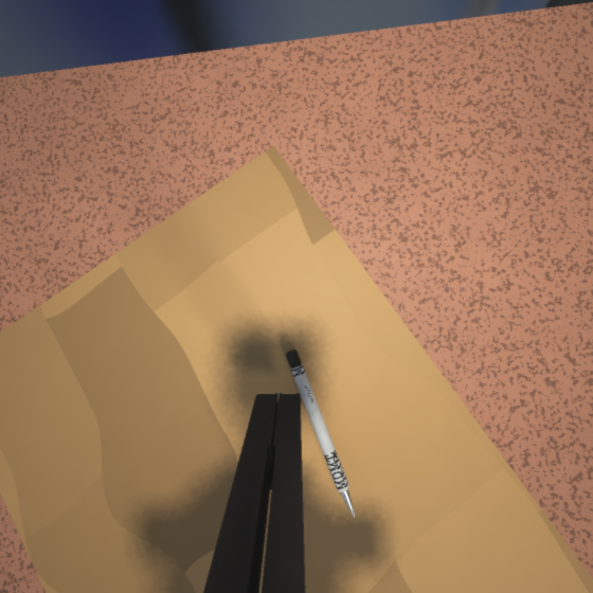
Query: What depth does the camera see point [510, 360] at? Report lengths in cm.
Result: 13.9 centimeters.
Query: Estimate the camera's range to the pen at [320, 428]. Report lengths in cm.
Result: 13.5 centimeters.
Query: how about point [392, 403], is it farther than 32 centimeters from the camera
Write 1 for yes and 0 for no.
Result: 0
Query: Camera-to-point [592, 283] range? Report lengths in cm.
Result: 14.1 centimeters.
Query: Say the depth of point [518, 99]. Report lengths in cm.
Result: 15.4 centimeters.
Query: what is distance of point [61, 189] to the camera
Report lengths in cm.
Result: 16.8 centimeters.
